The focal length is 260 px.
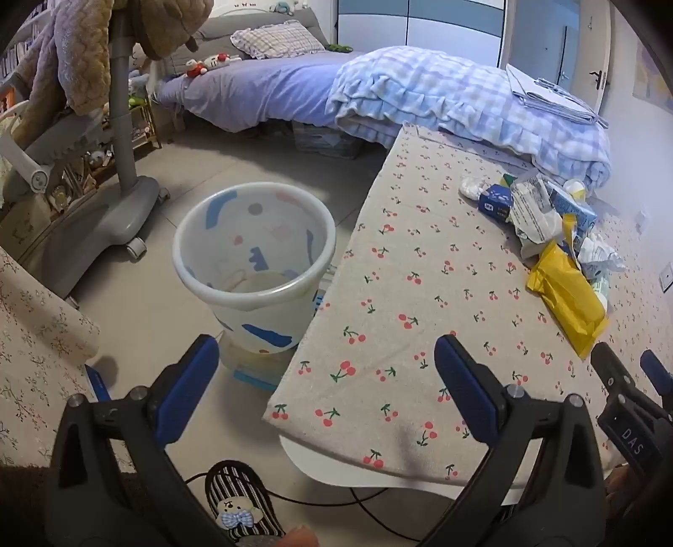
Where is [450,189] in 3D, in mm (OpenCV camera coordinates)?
(175, -106, 326)

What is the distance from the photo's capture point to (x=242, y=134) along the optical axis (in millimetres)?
1186

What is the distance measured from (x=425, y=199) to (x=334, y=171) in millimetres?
686

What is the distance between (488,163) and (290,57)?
1506 mm

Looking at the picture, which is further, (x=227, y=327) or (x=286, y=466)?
(x=286, y=466)

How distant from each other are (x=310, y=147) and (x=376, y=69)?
571 mm

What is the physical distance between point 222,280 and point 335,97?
1.620 feet

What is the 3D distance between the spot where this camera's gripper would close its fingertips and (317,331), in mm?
64

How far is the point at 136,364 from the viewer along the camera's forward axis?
444mm

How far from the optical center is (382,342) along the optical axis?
186 mm

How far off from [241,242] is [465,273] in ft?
1.033

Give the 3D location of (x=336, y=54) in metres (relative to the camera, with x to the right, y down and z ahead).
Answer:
(0.069, -1.428, 1.335)

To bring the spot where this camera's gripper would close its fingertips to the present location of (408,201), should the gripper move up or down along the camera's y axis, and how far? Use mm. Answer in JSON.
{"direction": "up", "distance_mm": 112}

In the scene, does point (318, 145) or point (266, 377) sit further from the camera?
point (318, 145)

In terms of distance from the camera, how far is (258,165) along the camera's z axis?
97.4cm

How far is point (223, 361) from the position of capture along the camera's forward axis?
36.1 cm

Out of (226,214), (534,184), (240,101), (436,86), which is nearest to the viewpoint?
(534,184)

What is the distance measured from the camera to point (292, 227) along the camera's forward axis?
14.36 inches

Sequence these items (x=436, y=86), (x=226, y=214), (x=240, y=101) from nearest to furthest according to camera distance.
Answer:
(x=226, y=214)
(x=436, y=86)
(x=240, y=101)

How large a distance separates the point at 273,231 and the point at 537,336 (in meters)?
0.368

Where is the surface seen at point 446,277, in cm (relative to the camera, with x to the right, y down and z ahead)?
(11.4, 1.2, 22.7)

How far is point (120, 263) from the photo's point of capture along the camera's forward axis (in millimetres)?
636

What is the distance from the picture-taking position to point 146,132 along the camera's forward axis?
113.1 cm

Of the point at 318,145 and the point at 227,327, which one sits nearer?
the point at 227,327

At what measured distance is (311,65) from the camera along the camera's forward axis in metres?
0.668

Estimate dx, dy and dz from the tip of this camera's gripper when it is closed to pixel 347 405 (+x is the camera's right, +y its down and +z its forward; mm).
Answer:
(15, 59, 23)

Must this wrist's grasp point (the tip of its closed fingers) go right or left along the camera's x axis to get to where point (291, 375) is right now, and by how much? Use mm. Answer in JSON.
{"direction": "left", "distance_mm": 24}
